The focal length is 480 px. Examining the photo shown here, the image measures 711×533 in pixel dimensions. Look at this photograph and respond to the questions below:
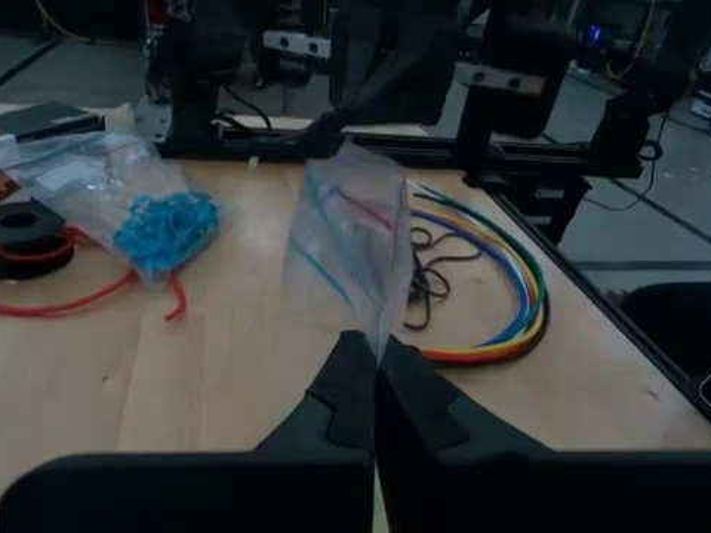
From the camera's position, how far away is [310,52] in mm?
294

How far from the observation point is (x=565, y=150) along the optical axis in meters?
0.734

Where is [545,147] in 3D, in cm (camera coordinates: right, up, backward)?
(28.2, 17.8, -72.9)

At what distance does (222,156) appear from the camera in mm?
584

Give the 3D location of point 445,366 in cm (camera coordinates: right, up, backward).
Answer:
(6.1, -6.9, -33.5)

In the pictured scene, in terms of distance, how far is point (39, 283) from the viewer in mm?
347

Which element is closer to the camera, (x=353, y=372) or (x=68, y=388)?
(x=353, y=372)

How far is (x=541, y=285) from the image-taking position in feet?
1.406

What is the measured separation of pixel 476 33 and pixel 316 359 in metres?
0.221

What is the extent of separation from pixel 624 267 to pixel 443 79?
2129 mm

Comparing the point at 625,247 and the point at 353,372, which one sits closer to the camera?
the point at 353,372

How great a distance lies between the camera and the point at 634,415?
0.325 metres

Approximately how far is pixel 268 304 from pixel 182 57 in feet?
1.031

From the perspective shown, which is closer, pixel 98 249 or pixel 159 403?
pixel 159 403

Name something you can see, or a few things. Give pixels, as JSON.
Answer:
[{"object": "red cord reel", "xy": [17, 243]}]

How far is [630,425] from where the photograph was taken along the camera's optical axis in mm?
317

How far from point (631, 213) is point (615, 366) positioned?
8.424 feet

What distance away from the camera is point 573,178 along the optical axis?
2.336 feet
